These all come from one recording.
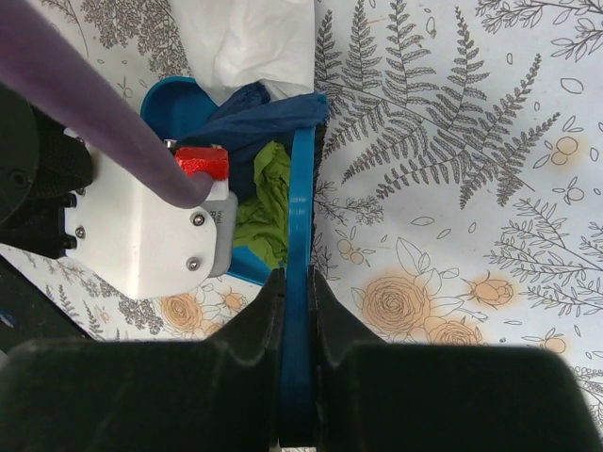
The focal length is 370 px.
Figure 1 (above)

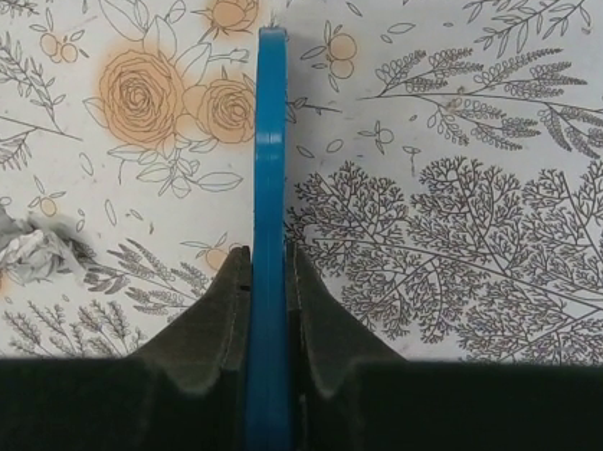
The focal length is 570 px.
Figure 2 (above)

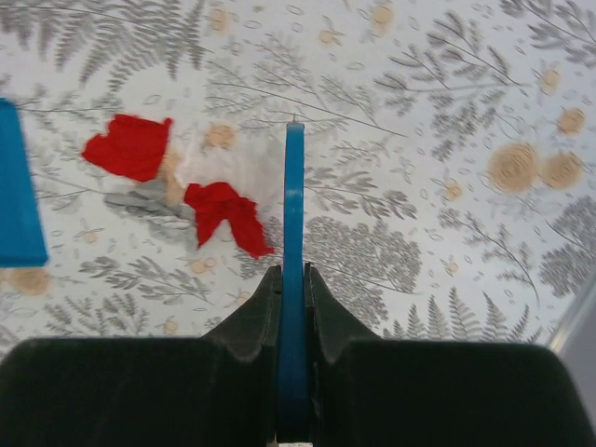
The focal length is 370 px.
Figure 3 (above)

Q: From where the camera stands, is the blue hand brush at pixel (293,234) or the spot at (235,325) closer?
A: The spot at (235,325).
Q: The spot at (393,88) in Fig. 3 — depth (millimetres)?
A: 273mm.
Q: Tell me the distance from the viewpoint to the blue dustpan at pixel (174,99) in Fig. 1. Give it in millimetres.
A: 235mm.
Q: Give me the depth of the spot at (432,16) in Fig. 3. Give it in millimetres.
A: 262mm.
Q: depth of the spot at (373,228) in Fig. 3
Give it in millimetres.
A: 300mm.
